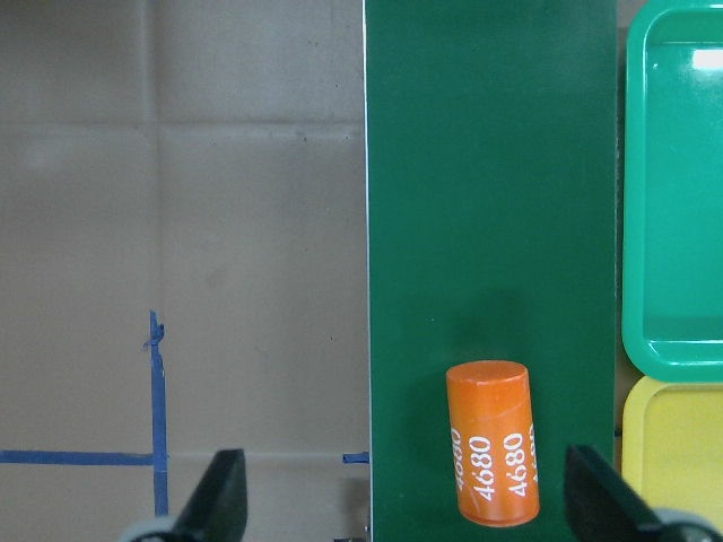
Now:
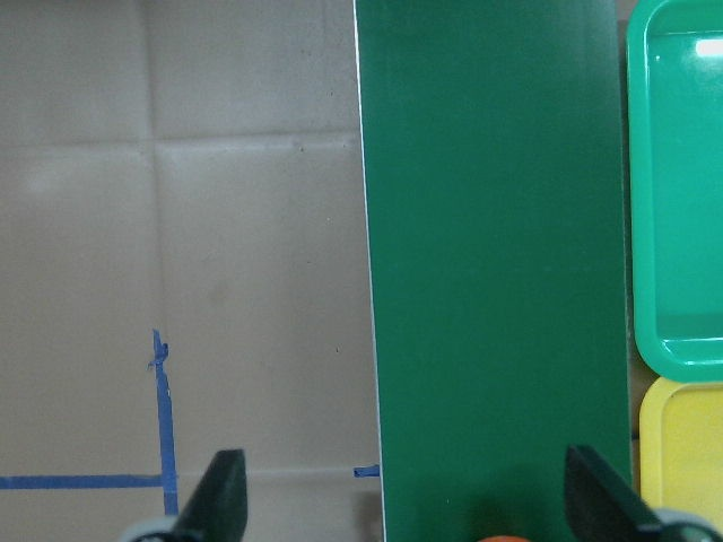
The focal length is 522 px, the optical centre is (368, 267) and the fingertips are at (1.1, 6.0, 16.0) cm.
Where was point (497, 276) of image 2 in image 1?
[492, 274]
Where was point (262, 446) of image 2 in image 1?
[254, 429]
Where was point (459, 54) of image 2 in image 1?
[464, 52]
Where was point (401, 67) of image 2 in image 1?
[408, 62]
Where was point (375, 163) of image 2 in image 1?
[378, 156]
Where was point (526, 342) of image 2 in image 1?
[518, 340]
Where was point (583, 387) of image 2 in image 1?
[571, 383]
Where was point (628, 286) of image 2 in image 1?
[618, 287]
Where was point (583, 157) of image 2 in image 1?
[579, 159]
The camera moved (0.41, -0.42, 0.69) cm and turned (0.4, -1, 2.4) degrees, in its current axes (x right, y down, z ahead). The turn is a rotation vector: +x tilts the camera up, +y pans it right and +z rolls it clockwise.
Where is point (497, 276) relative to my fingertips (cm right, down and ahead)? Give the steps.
In image 1: (492, 274)
Lens distortion: small
With the camera's turn undone = (492, 274) rotated by (-0.4, 1, -2.4) degrees = (502, 272)
Parallax in x = 502 - 497 = 5 px, too small to triangulate
Depth ≈ 30.6 cm
Right of the camera = (x - centre x) · depth / focal length = (497 - 368) · 30.6 / 522 = 7.6 cm
Down from the camera = (y - centre y) · depth / focal length = (276 - 267) · 30.6 / 522 = 0.5 cm
From the fingertips = (right, down, depth) - fingertips = (7.6, 0.5, 30.6) - (1.1, 6.0, 16.0) = (6.5, -5.5, 14.6) cm
Between the fingers? no
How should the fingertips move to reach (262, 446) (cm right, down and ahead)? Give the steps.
In image 1: (254, 429)
Lens distortion: small
With the camera's turn undone = (254, 429) rotated by (-0.4, 1, -2.4) degrees = (270, 437)
Parallax in y = 437 - 446 = -9 px, too small to triangulate
Depth ≈ 38.8 cm
Right of the camera = (x - centre x) · depth / focal length = (262 - 368) · 38.8 / 522 = -7.9 cm
Down from the camera = (y - centre y) · depth / focal length = (446 - 267) · 38.8 / 522 = 13.3 cm
From the fingertips = (right, down, depth) - fingertips = (-7.9, 13.3, 38.8) - (1.1, 6.0, 16.0) = (-9.0, 7.3, 22.8) cm
Between the fingers? no
